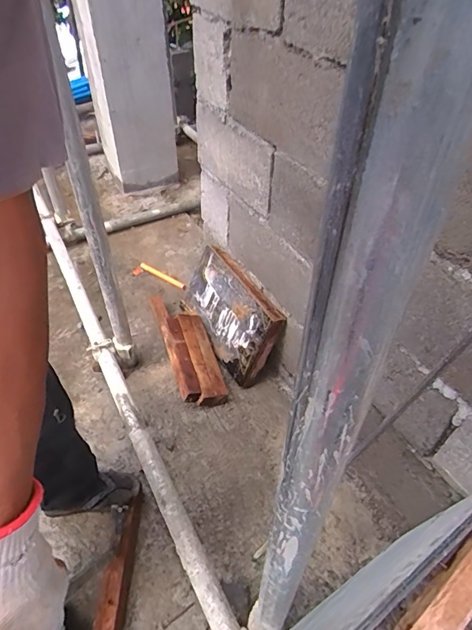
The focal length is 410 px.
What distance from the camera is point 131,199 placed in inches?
82.29

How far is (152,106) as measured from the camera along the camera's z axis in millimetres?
1812

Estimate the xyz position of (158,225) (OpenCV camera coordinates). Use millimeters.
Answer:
(-360, -412, 1905)

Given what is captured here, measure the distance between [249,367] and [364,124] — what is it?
3.569 ft

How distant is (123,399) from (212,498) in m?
0.344

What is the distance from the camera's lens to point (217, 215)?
1.330 m

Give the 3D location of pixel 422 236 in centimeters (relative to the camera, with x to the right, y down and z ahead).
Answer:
(29.2, -12.3, 64.5)

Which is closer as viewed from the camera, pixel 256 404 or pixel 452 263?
pixel 452 263

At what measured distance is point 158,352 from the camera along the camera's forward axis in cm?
136.9

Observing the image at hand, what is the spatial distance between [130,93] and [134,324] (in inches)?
40.53

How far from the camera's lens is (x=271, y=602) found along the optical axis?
541mm

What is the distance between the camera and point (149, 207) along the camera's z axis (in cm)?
201.8

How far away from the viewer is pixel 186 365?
1.209 meters

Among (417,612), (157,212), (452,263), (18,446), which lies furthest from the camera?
(157,212)

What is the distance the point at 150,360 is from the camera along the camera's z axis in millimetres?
1350

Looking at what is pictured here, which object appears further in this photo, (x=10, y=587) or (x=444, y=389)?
(x=444, y=389)

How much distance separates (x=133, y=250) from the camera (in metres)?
1.845

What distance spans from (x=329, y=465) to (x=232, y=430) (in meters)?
0.905

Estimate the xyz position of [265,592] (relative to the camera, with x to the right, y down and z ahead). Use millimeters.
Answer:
(38, 365, 541)

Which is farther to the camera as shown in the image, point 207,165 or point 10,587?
point 207,165

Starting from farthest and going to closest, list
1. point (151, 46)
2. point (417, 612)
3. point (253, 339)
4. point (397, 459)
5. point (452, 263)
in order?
1. point (151, 46)
2. point (253, 339)
3. point (397, 459)
4. point (452, 263)
5. point (417, 612)

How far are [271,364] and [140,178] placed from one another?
122.2cm

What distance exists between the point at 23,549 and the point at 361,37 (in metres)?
0.386
